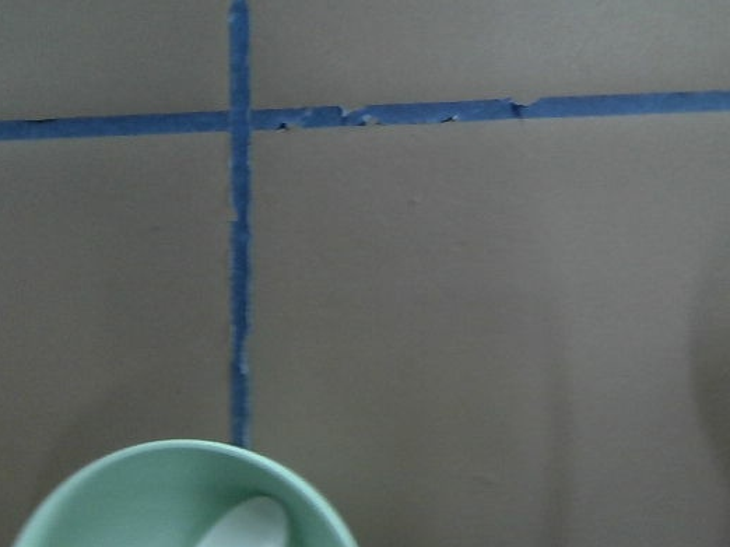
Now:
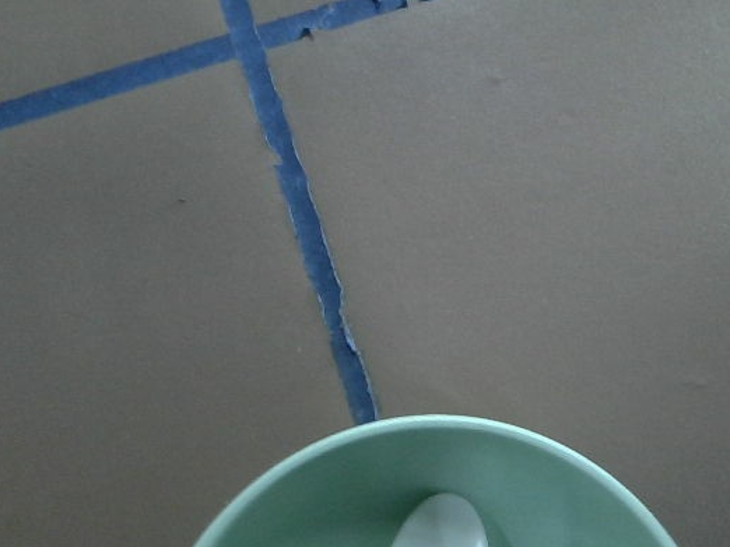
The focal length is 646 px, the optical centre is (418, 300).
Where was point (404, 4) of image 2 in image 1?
[363, 123]
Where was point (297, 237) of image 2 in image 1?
[230, 278]
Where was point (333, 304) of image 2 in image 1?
[240, 335]
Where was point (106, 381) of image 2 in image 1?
[70, 342]
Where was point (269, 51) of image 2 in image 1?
[253, 132]
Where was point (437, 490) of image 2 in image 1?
[265, 493]
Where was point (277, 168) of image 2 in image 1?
[232, 223]
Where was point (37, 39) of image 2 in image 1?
[93, 78]
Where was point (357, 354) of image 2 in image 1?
[245, 377]
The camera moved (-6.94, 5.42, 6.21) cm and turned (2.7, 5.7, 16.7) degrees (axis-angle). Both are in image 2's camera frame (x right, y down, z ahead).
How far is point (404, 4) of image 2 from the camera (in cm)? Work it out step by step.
Same point in image 1: (363, 123)
Lens distortion: small
Without the rotation = (363, 123) rotated by (-2.7, -5.7, -16.7) degrees = (255, 185)
Parallax in y = 185 - 4 = 181 px
Pixels from centre = 185 - 300 = -115 px
Depth = (focal length * move down - pixels from centre * move ahead) / parallax = (646 * 5.42 - (-115) * 6.21) / 181 = (3501.32 - (-714.15)) / 181 = 4215.47 / 181 = 23.3 cm
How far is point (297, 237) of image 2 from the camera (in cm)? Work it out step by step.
Same point in image 1: (230, 278)
Lens distortion: small
Without the rotation = (230, 278) rotated by (-2.7, -5.7, -16.7) degrees = (165, 374)
Parallax in y = 374 - 237 = 137 px
Pixels from centre = 374 - 300 = 74 px
Depth = (focal length * move down - pixels from centre * move ahead) / parallax = (646 * 5.42 - 74 * 6.21) / 137 = (3501.32 - 459.54) / 137 = 3041.78 / 137 = 22.2 cm
